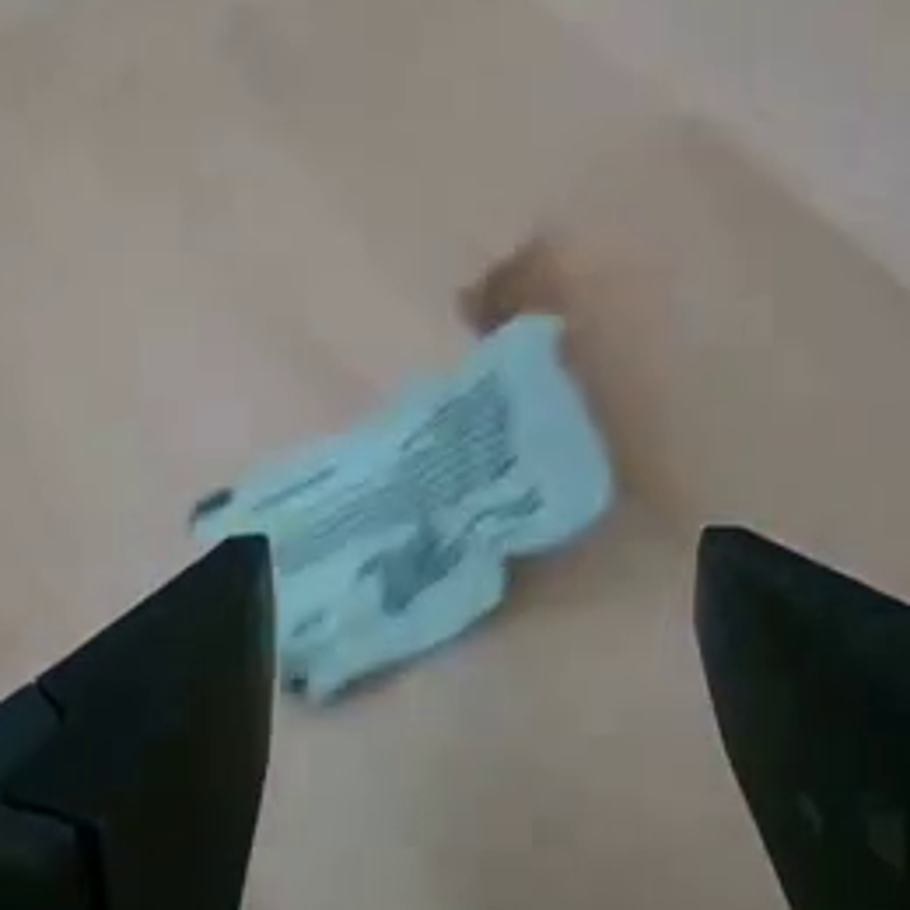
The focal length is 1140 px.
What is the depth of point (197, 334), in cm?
17.2
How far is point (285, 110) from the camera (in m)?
0.188
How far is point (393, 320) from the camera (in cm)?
16.2
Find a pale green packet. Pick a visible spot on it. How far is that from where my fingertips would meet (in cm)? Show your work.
Where the fingertips would meet: at (478, 568), depth ≈ 11.0 cm
Pale green packet: at (460, 481), depth ≈ 13.9 cm
Forward = object depth - fingertip depth = 13.9 - 11.0 = 2.9 cm
Right of the fingertips ≈ 0.0 cm
Down from the fingertips ≈ -0.5 cm
Distance = √(forward² + right² + down²) = √(2.9² + 0.0² + (-0.5)²) = 2.9 cm
